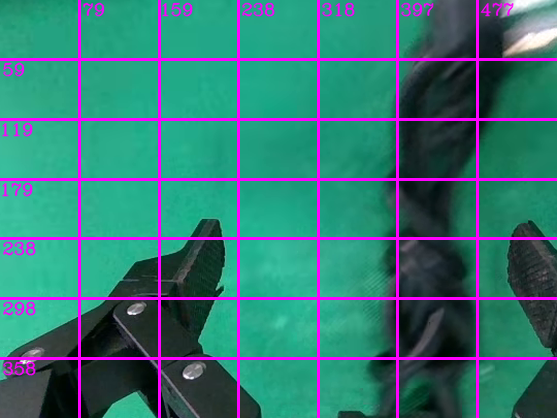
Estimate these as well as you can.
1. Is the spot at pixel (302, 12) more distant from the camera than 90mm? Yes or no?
yes
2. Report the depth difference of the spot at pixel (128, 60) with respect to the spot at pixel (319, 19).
29mm.
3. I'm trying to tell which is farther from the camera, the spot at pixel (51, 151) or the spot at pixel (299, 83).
The spot at pixel (51, 151) is the more distant one.
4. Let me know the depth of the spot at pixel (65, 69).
219mm, roughly.
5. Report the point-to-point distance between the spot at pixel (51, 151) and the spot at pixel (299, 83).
It's about 128mm.
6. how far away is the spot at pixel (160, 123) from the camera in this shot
Depth: 212mm.
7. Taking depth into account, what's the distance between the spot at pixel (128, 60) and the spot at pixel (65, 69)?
My estimate is 32mm.
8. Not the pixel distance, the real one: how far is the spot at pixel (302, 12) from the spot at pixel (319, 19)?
Roughly 7mm in a straight line.
